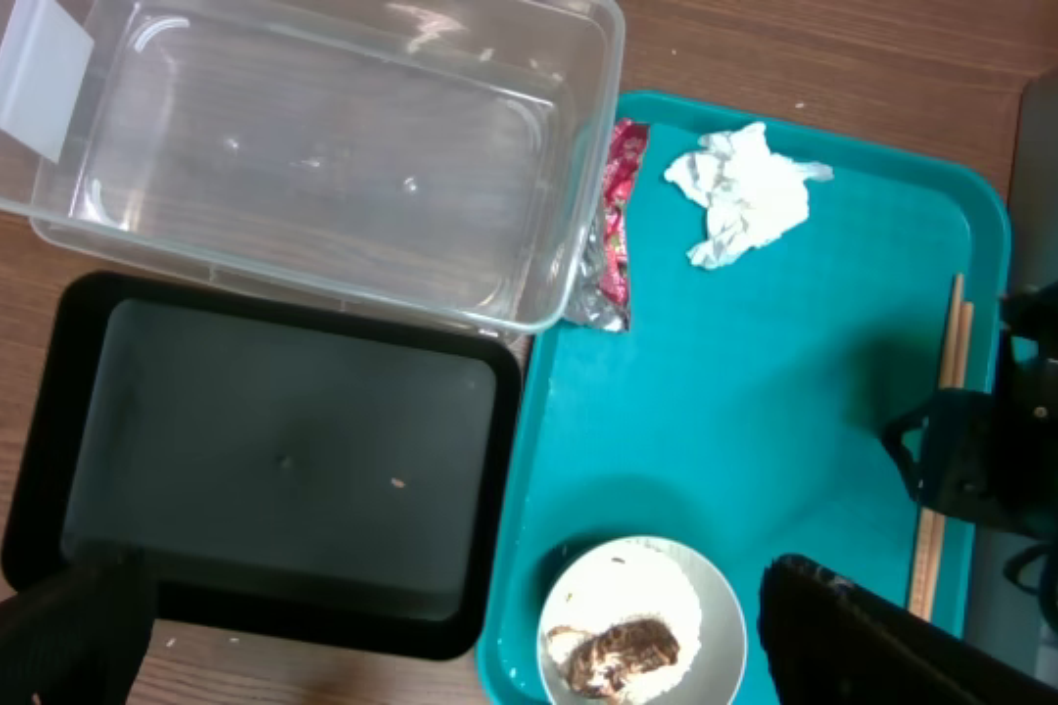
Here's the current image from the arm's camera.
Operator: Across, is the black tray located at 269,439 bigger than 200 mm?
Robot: yes
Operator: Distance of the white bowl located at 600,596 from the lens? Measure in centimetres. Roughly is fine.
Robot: 39 cm
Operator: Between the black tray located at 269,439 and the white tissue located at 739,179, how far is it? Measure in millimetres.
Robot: 339 mm
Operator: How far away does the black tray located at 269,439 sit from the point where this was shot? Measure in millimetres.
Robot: 397 mm
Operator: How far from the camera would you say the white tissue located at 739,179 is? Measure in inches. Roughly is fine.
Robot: 16 in
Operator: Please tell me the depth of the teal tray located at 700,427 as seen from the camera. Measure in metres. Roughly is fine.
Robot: 0.42 m
